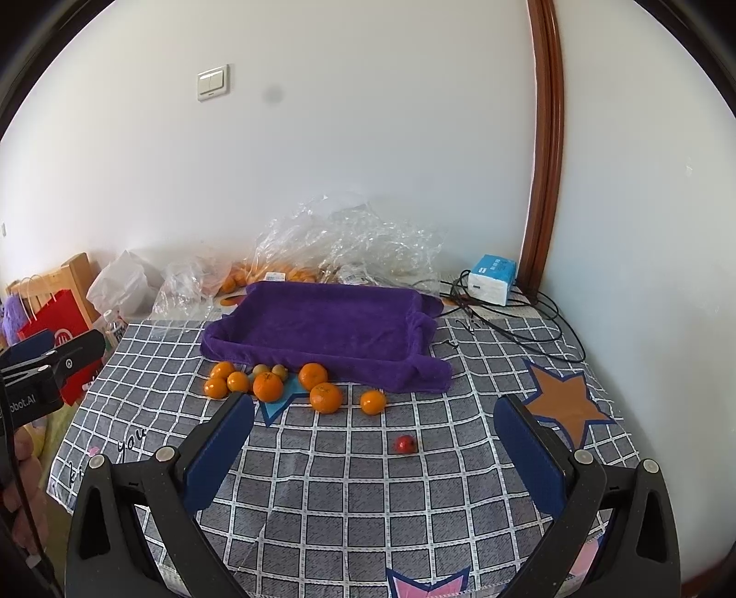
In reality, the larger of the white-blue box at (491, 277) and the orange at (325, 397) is the white-blue box.
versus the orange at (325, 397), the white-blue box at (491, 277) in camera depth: farther
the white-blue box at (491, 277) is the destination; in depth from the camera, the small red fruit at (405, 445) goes farther
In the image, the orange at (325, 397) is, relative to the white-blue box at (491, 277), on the left.
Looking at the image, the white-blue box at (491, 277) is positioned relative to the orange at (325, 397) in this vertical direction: up.
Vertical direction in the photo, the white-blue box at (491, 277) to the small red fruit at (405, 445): down.
